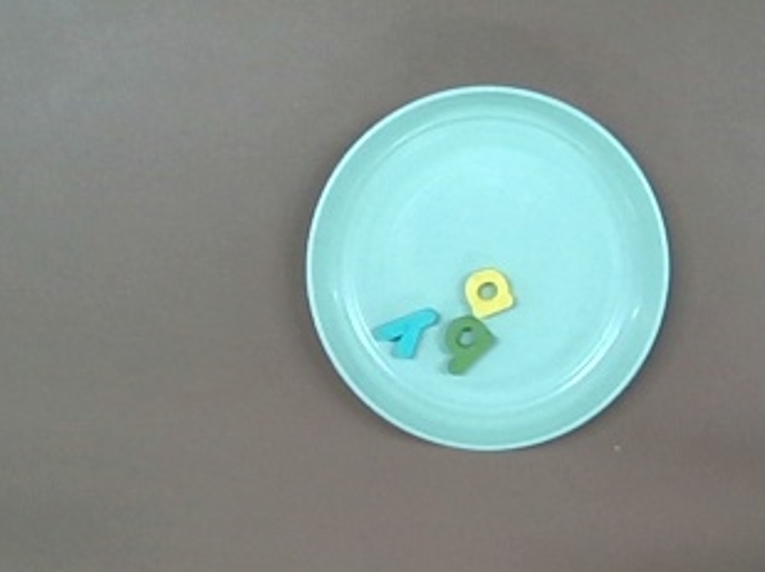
Find the depth of the green plate. I need it in centimeters.
53.1
For a two-finger grasp, how wide is the green plate, in centimeters?
20.0
